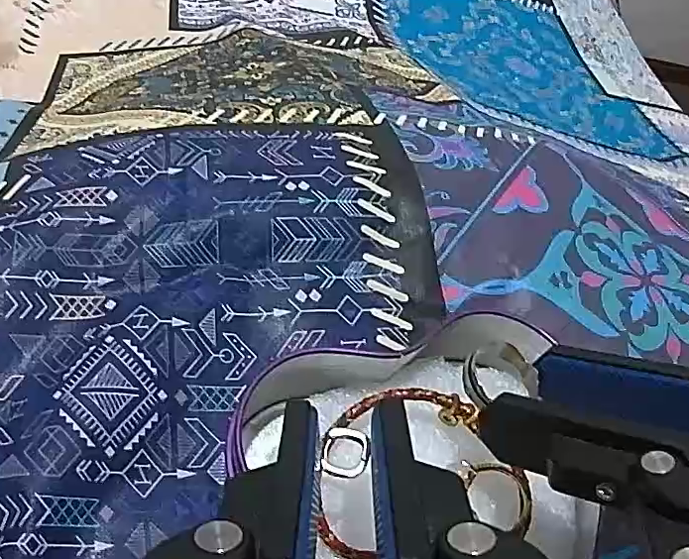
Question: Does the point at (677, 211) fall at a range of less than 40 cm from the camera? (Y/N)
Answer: Y

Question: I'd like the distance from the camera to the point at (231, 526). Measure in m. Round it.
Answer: 0.08 m or so.

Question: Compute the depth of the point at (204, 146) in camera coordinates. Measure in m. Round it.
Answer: It's 0.22 m away.

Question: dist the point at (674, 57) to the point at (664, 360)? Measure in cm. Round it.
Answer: Roughly 202 cm.

